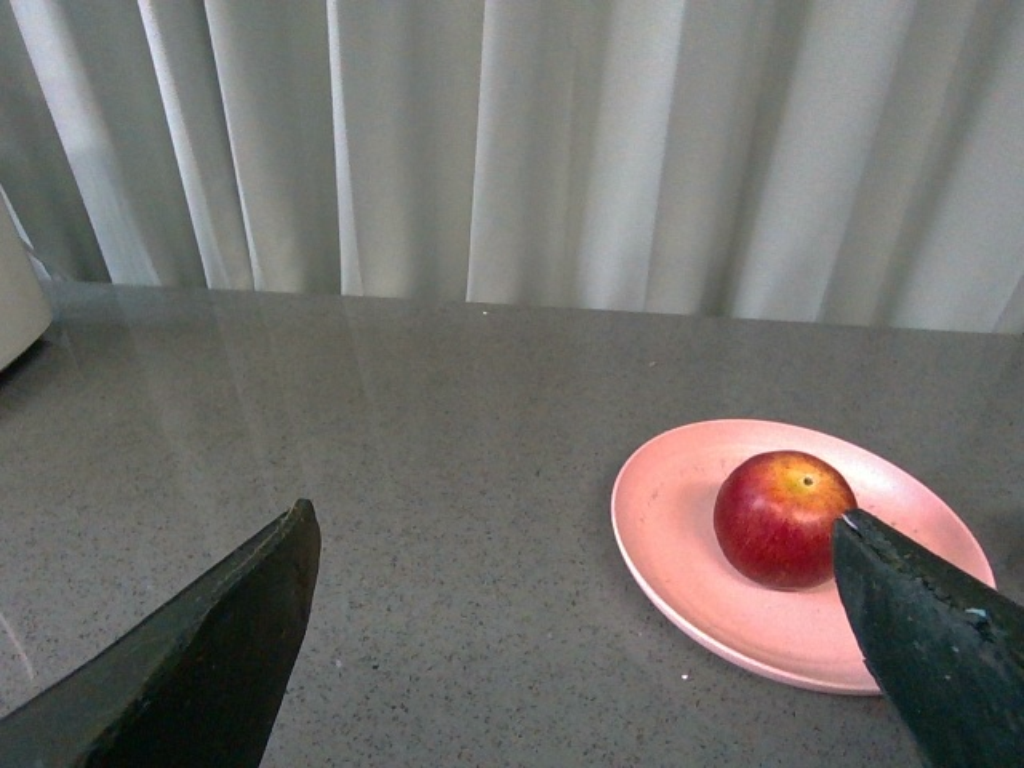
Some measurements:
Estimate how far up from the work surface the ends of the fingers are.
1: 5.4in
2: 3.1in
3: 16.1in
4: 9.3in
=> 4
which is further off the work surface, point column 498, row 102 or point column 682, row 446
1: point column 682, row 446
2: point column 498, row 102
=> 2
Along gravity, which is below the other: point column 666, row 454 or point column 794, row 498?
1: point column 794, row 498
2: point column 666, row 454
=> 2
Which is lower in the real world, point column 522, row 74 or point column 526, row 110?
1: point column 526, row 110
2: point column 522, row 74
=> 1
